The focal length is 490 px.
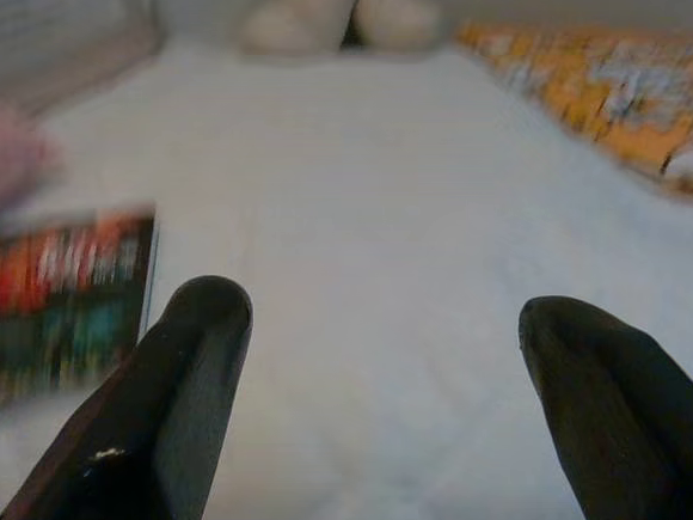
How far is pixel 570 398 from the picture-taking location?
0.083 metres

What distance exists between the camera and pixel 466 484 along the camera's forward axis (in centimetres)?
26.5

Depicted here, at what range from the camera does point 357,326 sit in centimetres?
34.8

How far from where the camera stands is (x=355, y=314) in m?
0.359

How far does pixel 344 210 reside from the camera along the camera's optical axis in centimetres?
49.2

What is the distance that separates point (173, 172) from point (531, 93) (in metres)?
0.607

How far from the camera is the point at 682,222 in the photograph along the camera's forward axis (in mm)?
464

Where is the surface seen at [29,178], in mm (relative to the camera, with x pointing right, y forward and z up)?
(-327, 499, 84)

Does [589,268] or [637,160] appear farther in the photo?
[637,160]

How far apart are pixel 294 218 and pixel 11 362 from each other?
0.853 feet

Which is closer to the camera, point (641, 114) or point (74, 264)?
point (74, 264)

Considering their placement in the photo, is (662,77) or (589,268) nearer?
(589,268)

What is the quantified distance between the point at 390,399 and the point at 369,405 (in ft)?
0.044

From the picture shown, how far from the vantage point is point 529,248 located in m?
0.430

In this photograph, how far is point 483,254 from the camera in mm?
424

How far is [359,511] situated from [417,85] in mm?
777

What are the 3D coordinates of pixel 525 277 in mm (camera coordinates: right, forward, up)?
(145, 395, -15)
